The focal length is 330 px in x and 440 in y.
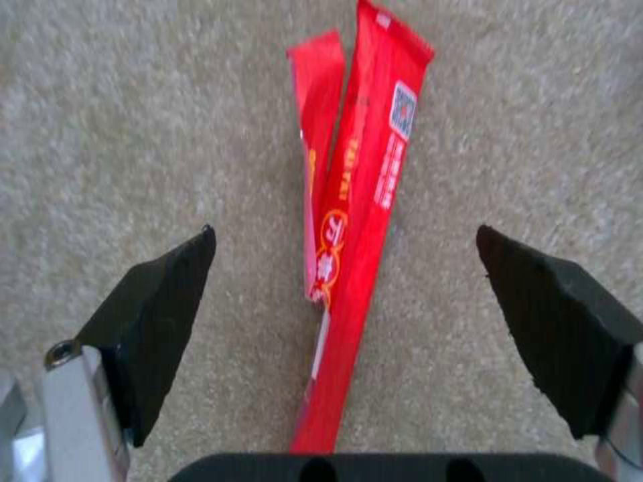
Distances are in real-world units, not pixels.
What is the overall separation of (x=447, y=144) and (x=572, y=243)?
0.260ft

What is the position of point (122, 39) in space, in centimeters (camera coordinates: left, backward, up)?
(15.0, -24.2, 11.2)

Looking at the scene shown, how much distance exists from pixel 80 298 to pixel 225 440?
0.439ft

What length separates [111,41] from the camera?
0.244 m

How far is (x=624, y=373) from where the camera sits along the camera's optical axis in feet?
0.229

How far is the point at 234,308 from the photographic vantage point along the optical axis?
0.698ft

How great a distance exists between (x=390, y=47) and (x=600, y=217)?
0.134m

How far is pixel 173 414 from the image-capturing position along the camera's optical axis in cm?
21.6

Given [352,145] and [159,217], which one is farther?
[159,217]

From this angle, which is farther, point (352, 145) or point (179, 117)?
point (179, 117)

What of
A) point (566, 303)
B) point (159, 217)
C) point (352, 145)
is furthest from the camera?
point (159, 217)

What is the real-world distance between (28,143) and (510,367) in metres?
0.360

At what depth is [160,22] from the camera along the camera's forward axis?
0.236m

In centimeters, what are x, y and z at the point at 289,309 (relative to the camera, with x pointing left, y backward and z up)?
(2.1, -20.6, -3.4)

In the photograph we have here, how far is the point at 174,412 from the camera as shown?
21.6 centimetres

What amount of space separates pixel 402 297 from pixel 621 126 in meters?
0.137

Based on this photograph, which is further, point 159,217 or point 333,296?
point 159,217

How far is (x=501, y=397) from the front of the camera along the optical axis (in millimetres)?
180

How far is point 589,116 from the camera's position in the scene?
0.588 ft

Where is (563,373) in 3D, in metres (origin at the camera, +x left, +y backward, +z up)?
(-0.063, -0.084, -0.026)

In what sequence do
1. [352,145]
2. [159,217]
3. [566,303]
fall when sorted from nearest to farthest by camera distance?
[566,303]
[352,145]
[159,217]

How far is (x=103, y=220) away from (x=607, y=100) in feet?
1.070

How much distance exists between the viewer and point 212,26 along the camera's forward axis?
228mm
